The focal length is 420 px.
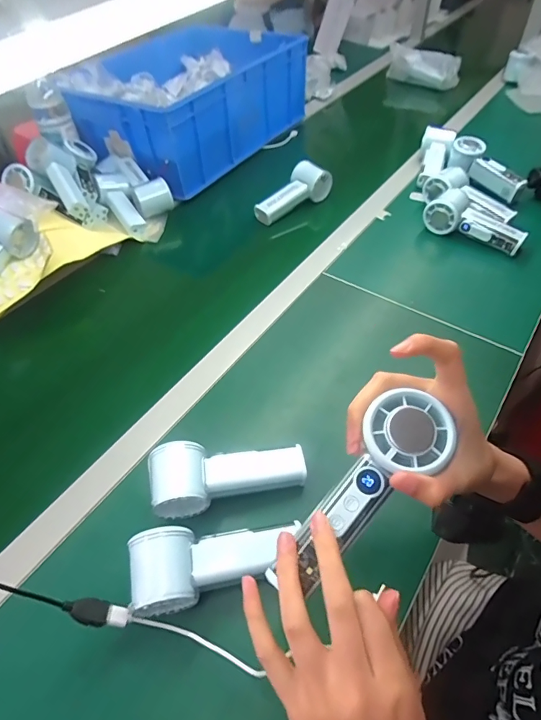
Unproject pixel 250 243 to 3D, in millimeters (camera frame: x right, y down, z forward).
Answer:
(-48, -277, 1002)

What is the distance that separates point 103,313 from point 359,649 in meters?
0.738

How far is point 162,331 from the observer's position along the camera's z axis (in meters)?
0.899

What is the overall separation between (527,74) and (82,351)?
4.014 feet

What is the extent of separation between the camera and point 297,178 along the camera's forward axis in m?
0.778

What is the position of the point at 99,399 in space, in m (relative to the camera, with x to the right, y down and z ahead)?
(-0.344, 0.079, 0.851)

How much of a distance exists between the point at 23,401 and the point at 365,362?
1.997 feet

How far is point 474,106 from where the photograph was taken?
4.129 ft

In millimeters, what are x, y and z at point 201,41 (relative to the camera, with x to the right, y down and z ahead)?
(-176, -810, 1076)

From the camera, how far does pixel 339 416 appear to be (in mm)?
492

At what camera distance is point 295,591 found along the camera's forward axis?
234mm

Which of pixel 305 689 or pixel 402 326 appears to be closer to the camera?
pixel 305 689

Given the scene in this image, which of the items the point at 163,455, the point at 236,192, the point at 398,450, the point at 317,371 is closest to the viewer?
the point at 398,450

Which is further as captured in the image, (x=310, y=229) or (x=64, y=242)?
(x=310, y=229)

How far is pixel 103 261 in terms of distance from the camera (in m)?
0.782

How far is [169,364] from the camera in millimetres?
921

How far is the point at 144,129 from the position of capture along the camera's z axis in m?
0.752

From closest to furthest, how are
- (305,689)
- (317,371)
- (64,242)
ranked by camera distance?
1. (305,689)
2. (317,371)
3. (64,242)

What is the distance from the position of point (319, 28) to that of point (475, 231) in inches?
39.07

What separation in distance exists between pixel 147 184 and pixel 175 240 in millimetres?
117

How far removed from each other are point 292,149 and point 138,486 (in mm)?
906

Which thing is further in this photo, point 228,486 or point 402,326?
point 402,326

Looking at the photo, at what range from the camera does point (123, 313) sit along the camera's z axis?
0.839 m
